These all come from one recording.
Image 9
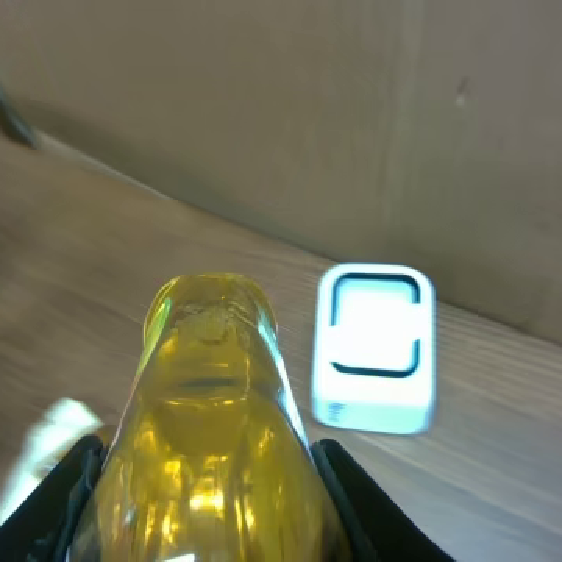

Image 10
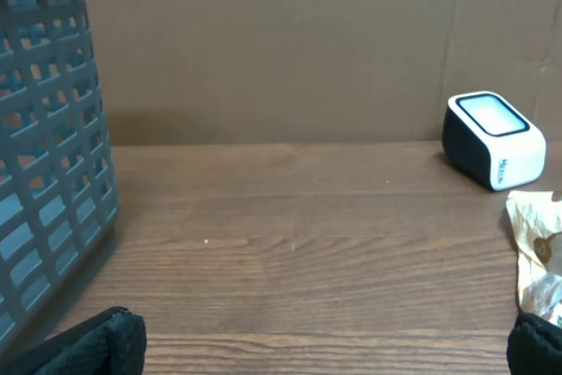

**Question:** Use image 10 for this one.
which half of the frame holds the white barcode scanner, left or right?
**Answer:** Right.

